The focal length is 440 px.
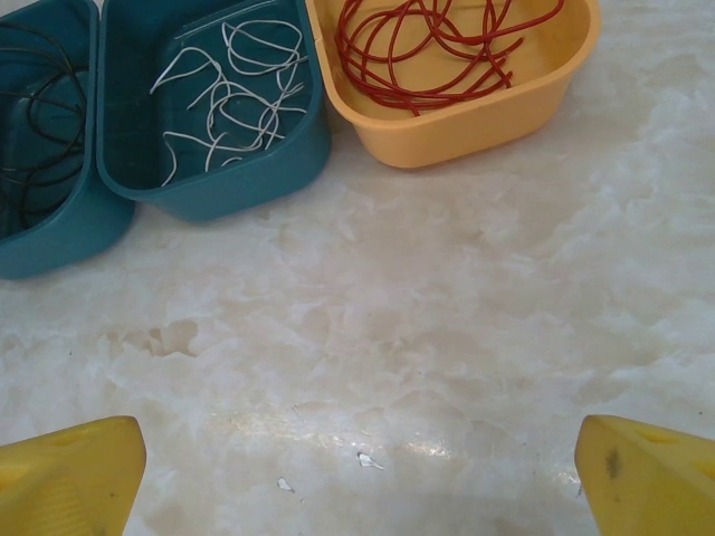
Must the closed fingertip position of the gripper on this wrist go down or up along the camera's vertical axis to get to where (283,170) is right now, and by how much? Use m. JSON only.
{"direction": "up", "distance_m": 0.102}

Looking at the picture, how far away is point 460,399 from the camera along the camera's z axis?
0.254 m

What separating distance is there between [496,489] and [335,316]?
0.449ft

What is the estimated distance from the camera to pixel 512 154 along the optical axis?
30.0 cm

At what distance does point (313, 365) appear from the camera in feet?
0.924

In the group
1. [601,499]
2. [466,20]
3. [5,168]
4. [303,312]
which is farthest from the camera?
[5,168]

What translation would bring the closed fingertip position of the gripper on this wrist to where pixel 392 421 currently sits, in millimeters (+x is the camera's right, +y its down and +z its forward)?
(20, 52, 165)

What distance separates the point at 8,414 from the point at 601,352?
40.7cm

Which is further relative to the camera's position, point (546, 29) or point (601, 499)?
point (546, 29)

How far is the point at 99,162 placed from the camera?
29.4 cm

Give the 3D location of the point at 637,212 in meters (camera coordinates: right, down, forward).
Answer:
(0.172, -0.037, 0.268)

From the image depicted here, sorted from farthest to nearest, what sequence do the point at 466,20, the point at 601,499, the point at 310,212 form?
1. the point at 466,20
2. the point at 310,212
3. the point at 601,499

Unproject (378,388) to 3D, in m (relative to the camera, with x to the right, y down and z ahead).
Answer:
(0.012, 0.070, 0.267)

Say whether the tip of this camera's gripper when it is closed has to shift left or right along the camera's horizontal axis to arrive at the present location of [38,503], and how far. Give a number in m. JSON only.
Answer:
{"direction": "left", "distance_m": 0.048}

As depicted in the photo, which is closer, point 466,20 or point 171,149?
point 466,20

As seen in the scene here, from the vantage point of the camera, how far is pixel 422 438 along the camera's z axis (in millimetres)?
252

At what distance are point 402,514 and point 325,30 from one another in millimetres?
321

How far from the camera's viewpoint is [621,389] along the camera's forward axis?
23.7 cm

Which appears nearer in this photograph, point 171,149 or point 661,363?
point 661,363

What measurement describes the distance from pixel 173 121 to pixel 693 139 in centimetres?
39.0

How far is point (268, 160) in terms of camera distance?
268 millimetres

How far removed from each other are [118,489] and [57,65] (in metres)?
0.490

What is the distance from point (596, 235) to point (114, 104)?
1.151ft

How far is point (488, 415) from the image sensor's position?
24.8cm

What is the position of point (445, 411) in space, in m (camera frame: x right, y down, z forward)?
(0.051, 0.080, 0.254)

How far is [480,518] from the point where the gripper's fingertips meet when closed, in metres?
0.180

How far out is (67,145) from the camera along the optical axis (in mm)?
403
